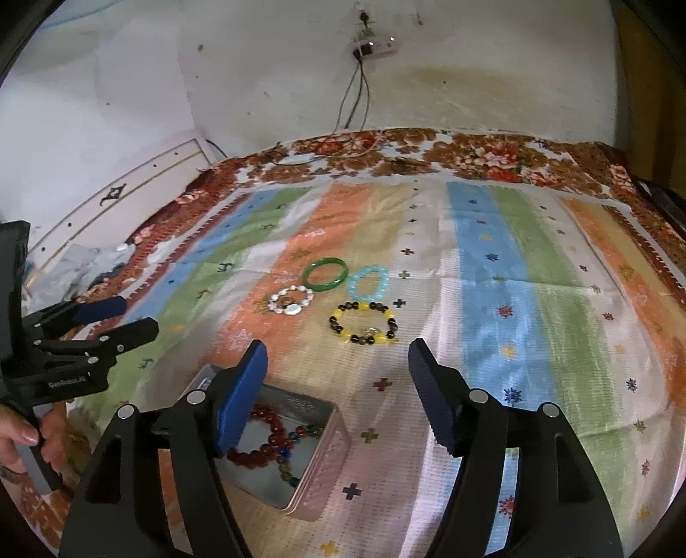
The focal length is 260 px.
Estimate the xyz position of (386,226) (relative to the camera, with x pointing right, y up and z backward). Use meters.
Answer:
(0.085, 0.104, -0.497)

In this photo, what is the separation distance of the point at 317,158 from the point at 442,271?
0.782m

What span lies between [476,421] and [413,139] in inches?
39.01

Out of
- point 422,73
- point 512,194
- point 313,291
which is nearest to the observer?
point 313,291

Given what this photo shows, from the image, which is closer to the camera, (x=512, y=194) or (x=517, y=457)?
(x=517, y=457)

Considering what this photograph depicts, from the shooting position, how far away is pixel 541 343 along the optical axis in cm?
24.3

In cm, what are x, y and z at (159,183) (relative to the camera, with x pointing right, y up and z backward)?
(-81.8, 43.9, -91.5)

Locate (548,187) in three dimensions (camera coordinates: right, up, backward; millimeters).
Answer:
(605, 275, -562)

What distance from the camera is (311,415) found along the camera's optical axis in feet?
0.665

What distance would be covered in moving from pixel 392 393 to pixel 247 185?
0.889m

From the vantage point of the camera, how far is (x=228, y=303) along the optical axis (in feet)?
1.290

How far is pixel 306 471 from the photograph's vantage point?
0.433 ft

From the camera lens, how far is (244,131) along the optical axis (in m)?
1.089

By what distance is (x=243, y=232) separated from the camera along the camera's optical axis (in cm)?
59.3

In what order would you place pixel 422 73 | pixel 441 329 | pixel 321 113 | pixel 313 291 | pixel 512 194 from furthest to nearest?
1. pixel 321 113
2. pixel 422 73
3. pixel 512 194
4. pixel 313 291
5. pixel 441 329

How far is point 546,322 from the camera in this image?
10.31 inches

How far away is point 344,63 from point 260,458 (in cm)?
118.3

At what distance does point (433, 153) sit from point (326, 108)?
50.4 cm

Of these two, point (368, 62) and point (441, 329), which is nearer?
point (441, 329)

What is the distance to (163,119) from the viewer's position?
88.9 cm

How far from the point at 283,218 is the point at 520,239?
513 mm

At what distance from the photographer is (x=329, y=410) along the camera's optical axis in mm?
182

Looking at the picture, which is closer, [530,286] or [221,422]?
[221,422]
